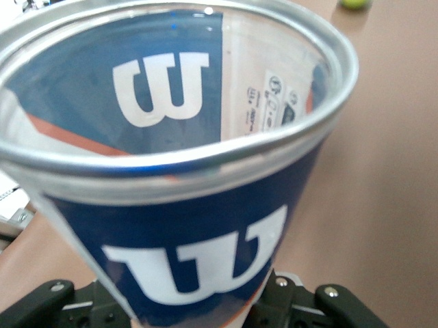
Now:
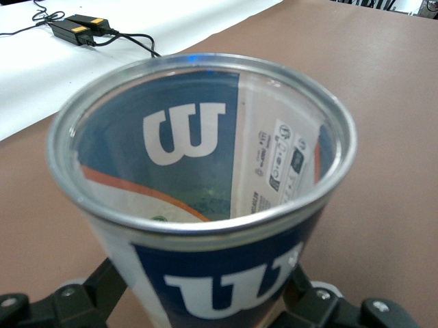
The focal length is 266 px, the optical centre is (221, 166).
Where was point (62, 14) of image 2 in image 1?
out of view
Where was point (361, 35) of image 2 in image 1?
out of view
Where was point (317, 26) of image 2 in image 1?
out of view
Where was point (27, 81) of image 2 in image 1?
hidden
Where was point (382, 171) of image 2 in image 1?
[379, 110]
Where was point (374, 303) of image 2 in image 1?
on the gripper
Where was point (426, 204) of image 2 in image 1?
[415, 134]
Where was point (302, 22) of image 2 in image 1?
out of view
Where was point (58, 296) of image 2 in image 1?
on the gripper
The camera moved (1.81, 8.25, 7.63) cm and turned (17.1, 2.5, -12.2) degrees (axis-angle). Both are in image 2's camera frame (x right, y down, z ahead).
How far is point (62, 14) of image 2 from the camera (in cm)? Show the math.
In image 1: out of view, so can't triangulate
Depth ≈ 72.7 cm
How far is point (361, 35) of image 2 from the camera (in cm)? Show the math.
In image 1: out of view, so can't triangulate
Depth ≈ 68.5 cm
